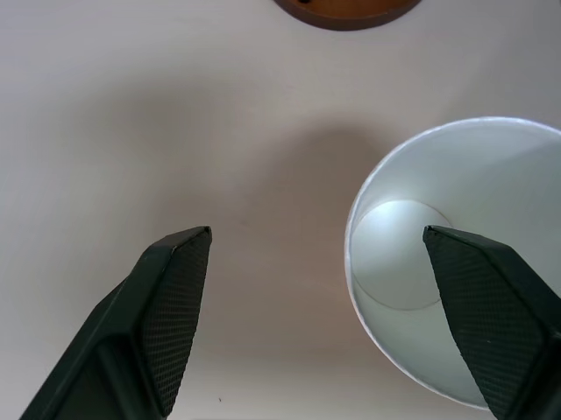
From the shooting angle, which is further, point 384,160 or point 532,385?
point 384,160

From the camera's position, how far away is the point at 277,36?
0.182 metres

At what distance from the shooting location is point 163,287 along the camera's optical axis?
0.220ft

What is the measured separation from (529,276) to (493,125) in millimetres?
49

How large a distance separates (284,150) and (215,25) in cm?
7.8

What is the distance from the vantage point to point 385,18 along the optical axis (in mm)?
179

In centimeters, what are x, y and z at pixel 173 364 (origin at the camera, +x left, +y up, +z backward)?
(2.2, -3.2, -7.2)

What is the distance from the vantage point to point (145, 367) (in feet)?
0.201

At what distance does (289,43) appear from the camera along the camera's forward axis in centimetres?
18.2

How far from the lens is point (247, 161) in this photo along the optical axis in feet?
0.578

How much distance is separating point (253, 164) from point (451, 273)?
112 millimetres

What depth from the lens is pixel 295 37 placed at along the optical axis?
182mm

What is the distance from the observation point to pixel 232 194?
0.571ft

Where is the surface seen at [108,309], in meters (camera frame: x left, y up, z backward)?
(0.031, -0.018, -0.062)

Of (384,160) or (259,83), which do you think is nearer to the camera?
(384,160)

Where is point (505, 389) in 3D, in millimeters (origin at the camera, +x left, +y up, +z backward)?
(-45, -36, -68)

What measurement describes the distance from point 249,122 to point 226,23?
0.057 meters

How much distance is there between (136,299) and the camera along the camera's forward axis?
0.206 feet

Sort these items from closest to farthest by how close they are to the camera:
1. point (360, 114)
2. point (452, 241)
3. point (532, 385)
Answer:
point (532, 385) < point (452, 241) < point (360, 114)

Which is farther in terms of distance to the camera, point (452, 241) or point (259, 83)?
point (259, 83)

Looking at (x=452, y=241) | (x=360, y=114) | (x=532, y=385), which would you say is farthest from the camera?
(x=360, y=114)

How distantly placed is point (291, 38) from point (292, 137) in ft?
0.178

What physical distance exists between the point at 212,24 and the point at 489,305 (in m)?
0.183
